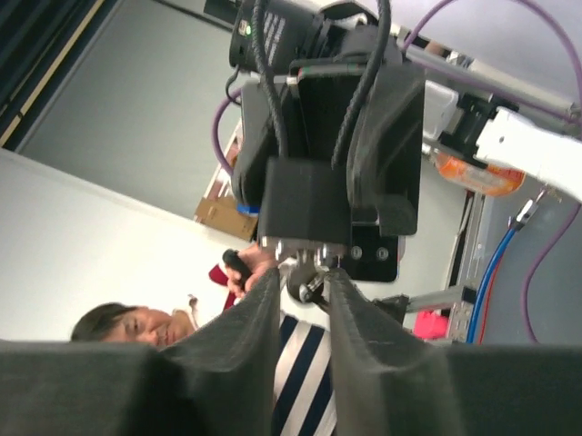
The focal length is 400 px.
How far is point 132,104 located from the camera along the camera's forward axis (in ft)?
8.80

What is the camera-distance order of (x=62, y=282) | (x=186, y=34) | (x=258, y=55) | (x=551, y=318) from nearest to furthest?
(x=258, y=55) → (x=551, y=318) → (x=62, y=282) → (x=186, y=34)

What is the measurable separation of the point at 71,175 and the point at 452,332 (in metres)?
2.37

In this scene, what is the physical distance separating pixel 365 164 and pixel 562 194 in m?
0.62

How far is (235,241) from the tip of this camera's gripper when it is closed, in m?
2.24

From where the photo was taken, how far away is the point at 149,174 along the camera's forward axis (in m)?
2.54

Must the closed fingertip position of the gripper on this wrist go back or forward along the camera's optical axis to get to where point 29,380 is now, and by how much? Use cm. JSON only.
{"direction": "back", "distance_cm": 11.6}

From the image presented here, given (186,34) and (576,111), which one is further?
(186,34)

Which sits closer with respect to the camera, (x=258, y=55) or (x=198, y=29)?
(x=258, y=55)

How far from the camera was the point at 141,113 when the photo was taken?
266.9 centimetres

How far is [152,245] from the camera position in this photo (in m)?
2.31

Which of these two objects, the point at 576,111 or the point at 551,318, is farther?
the point at 576,111

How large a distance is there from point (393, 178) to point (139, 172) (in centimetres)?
255.9

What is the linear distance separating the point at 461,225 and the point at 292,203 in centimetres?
258.1

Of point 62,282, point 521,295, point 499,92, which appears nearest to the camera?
point 521,295

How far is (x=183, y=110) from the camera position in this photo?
8.894 ft

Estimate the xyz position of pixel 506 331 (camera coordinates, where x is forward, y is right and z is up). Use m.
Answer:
(0.622, 0.351, -0.185)

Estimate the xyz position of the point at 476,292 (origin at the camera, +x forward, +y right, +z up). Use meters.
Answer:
(0.742, 0.358, -0.145)

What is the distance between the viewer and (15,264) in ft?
7.30

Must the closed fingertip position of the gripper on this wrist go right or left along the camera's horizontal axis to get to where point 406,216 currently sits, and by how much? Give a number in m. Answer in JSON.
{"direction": "right", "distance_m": 0.059}

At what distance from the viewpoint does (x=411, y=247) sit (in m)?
2.42

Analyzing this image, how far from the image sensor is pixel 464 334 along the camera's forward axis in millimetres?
729

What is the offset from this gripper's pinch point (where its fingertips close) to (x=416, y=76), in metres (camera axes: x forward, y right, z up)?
(0.020, 0.049, 0.082)

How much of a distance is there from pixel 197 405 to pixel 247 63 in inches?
10.50

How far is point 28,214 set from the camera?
2.32 metres

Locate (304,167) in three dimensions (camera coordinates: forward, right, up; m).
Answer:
(0.143, 0.005, 0.018)

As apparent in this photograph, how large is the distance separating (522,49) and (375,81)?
545 millimetres
